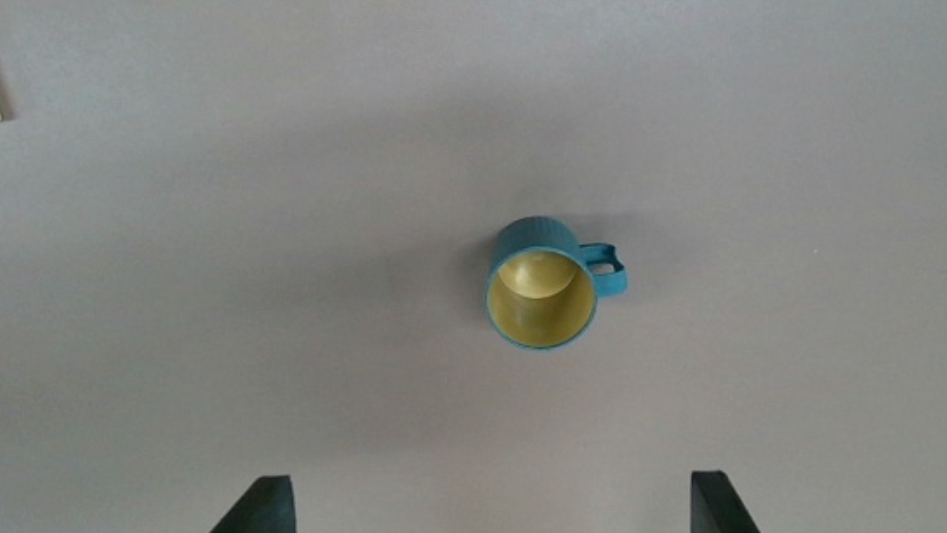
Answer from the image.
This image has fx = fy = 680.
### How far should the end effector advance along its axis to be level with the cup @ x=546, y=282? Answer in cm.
41.8cm more.

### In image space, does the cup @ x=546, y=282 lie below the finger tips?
No.

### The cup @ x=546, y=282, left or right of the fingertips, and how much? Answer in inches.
0.9in to the right or so.

